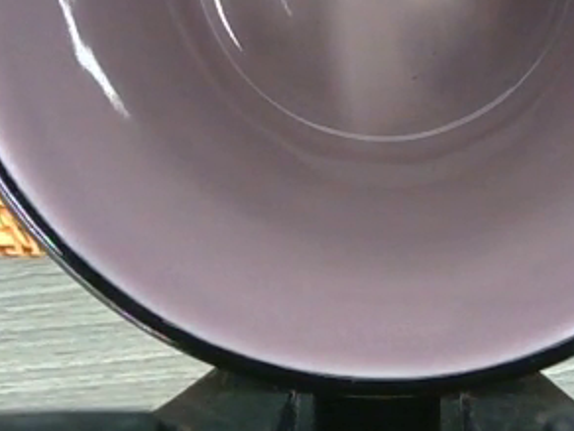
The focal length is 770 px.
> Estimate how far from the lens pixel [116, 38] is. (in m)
The depth is 0.104 m.
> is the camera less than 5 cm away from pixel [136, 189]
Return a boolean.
False
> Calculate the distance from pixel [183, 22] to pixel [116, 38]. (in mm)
That's roughly 28 mm.
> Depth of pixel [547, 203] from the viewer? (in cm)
Its depth is about 9.6 cm.
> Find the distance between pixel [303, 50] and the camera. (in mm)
Looks like 149 mm.
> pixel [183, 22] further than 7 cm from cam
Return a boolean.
True
